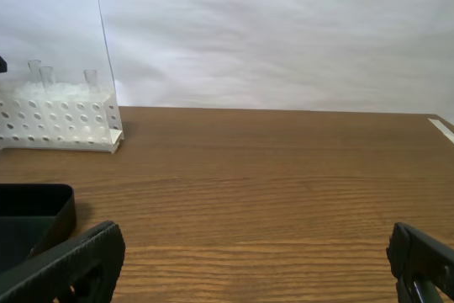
Operator: Before grasping the black tray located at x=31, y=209, does the gripper need to go left? (yes/no)
Robot: Yes.
Operator: Give the along-axis distance from the fingertip plane to the black tray. I need it in centimeters.
Robot: Close to 13.8 centimetres.
